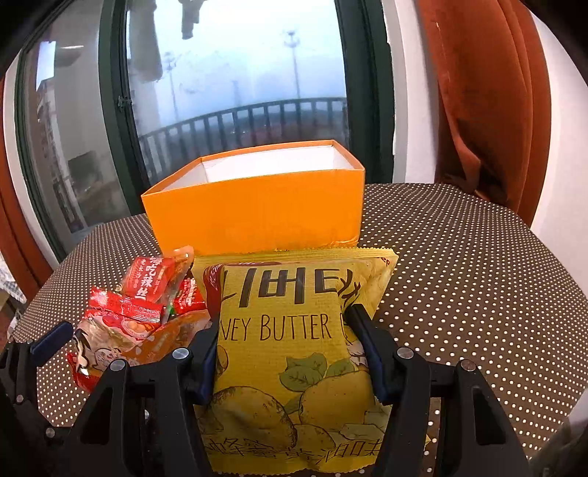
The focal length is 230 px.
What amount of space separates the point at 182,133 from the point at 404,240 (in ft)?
2.293

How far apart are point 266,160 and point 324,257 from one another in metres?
0.390

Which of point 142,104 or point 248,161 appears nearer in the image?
point 248,161

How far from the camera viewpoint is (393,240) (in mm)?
317

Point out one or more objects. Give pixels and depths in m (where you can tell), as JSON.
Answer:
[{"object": "rust-red curtain", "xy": [489, 103]}, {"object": "open orange box", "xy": [257, 213], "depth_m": 0.266}, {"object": "brown polka-dot cloth", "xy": [478, 279], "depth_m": 0.227}, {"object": "yellow honey butter chip bag", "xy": [290, 330], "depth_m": 0.084}]

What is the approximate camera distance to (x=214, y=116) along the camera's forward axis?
1.884 feet

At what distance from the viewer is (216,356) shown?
0.260 ft

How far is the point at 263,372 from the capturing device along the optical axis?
73 millimetres

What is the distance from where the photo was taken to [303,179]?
0.240 metres

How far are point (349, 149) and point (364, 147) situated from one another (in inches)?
1.89

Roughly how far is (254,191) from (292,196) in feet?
0.141

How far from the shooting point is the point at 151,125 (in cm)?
56.1

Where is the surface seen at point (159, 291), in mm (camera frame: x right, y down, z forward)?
(-161, 47, 237)

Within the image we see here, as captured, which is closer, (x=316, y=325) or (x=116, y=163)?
(x=316, y=325)

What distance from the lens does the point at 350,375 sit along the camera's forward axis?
72 mm

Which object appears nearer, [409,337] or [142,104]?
[409,337]

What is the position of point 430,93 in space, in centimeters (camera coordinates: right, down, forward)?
(35.7, -41.1, 39.4)

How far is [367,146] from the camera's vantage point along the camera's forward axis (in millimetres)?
617
